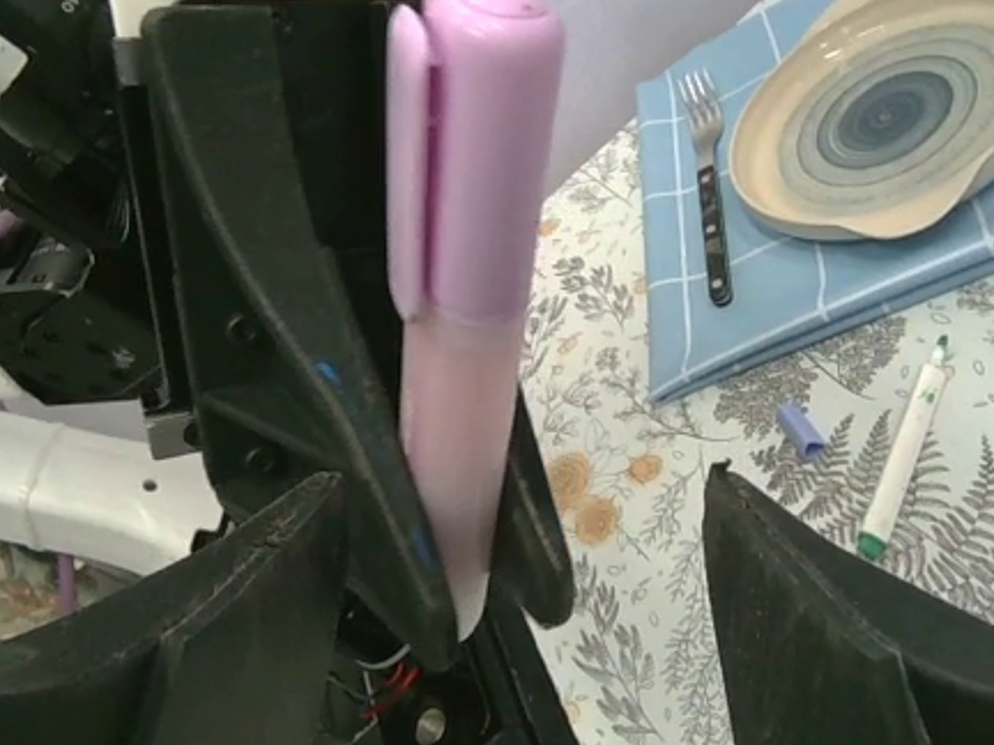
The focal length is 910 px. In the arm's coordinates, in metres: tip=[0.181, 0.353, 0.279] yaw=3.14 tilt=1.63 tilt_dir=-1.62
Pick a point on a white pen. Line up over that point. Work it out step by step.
White pen: at (880, 523)
Going straight down, the gripper lands at: (526, 494)
Error right in the picture ≈ 0.000 m
Error up in the picture ≈ 0.135 m, ignoring height (the point only appears below the landing spot because of the viewpoint)
Picture right, in the arm's axes = (cos(yaw), sin(yaw)) = (cos(3.14), sin(3.14)) = (-1.000, 0.002)
Picture up, in the arm's axes = (-sin(yaw), cos(yaw)) = (-0.002, -1.000)
Move = error right × picture right + error up × picture up = 0.000 × (-1.000, 0.002) + 0.135 × (-0.002, -1.000) = (0.000, -0.135) m
Goal = tip + move = (0.181, 0.353) + (0.000, -0.135) = (0.181, 0.218) m
Distance to move = √(0.000² + (-0.135)²) = 0.135 m
Lined up to begin with (within 0.02 m)? 0.135 ≥ 0.02, so no
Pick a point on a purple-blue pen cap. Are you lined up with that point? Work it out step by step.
Purple-blue pen cap: at (495, 35)
Going straight down, the gripper lands at: (526, 494)
Error right in the picture ≈ 0.042 m, ignoring height (the point only appears left of the landing spot because of the viewpoint)
Error up in the picture ≈ 0.008 m
Picture right, in the arm's axes = (cos(yaw), sin(yaw)) = (cos(3.14), sin(3.14)) = (-1.000, 0.002)
Picture up, in the arm's axes = (-sin(yaw), cos(yaw)) = (-0.002, -1.000)
Move = error right × picture right + error up × picture up = 0.042 × (-1.000, 0.002) + 0.008 × (-0.002, -1.000) = (-0.042, -0.008) m
Goal = tip + move = (0.181, 0.353) + (-0.042, -0.008) = (0.139, 0.345) m
Distance to move = √((-0.042)² + (-0.008)²) = 0.043 m
Lined up (within 0.02 m)? 0.043 ≥ 0.02, so no
